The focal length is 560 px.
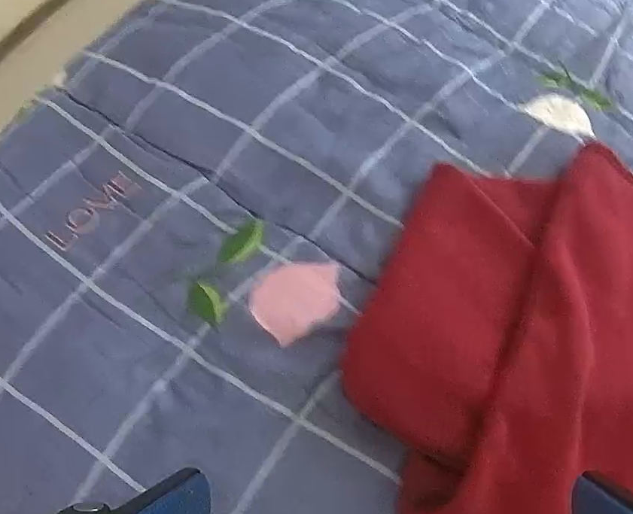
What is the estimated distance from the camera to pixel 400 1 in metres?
0.388

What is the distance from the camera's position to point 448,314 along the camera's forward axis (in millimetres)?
269

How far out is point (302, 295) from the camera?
11.26 inches

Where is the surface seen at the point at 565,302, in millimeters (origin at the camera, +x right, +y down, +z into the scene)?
(128, 21, 271)

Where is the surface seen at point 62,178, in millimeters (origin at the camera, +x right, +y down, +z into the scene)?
(-148, -49, 303)

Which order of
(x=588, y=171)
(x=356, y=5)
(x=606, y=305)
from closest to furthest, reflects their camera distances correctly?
(x=606, y=305) → (x=588, y=171) → (x=356, y=5)

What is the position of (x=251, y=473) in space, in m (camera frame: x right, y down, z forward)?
(-0.032, 0.099, 0.246)

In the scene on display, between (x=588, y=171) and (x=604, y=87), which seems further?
(x=604, y=87)

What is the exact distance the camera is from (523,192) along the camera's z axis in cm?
31.7

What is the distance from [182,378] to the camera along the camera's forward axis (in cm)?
26.3

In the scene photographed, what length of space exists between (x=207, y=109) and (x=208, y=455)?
196 mm

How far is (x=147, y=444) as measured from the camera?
0.247 meters

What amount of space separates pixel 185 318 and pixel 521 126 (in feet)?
0.804

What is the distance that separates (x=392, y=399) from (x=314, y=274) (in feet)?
0.255

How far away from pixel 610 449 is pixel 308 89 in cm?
26.9

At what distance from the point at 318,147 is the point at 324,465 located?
17.6 centimetres

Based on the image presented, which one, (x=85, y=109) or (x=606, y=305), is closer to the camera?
(x=606, y=305)

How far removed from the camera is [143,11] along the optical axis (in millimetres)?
370

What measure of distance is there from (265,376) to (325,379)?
2.9cm

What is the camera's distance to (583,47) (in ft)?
1.304

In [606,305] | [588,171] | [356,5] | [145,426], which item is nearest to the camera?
[145,426]

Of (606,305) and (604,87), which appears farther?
(604,87)

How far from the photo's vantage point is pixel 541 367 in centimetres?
25.3
